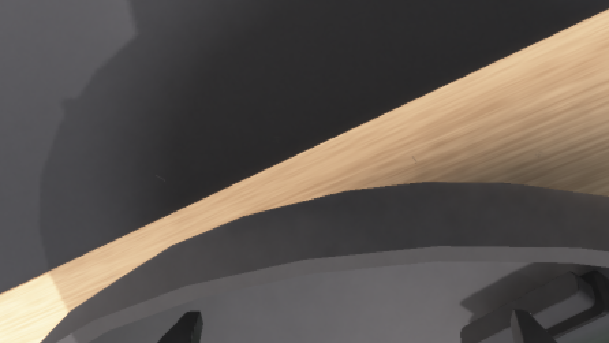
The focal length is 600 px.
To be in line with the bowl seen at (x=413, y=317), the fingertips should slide 0.015 m right.
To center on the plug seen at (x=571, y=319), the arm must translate right.
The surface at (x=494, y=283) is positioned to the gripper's right.
